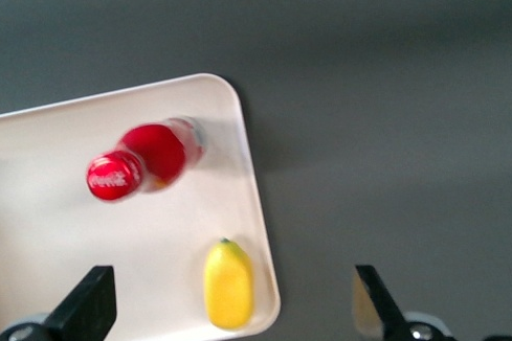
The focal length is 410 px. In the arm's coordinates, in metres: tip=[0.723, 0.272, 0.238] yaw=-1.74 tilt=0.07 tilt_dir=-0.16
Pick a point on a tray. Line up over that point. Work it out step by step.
Tray: at (40, 197)
Where the gripper would land: (246, 173)
Gap right in the image ≈ -0.208 m
Gap up in the image ≈ -0.020 m
Image right, in the arm's axes = (cos(yaw), sin(yaw)) = (cos(-1.74), sin(-1.74)) = (-0.168, -0.986)
Image up, in the arm's axes = (-sin(yaw), cos(yaw)) = (0.986, -0.168)
Move = gap right × image right + gap up × image up = -0.208 × (-0.168, -0.986) + (-0.020) × (0.986, -0.168) = (0.015, 0.208) m
New position = tip + move = (0.723, 0.272) + (0.015, 0.208) = (0.738, 0.480) m
Distance to move = √(0.015² + 0.208²) = 0.209 m
Lined up before moving (within 0.02 m)? 0.209 ≥ 0.02, so no
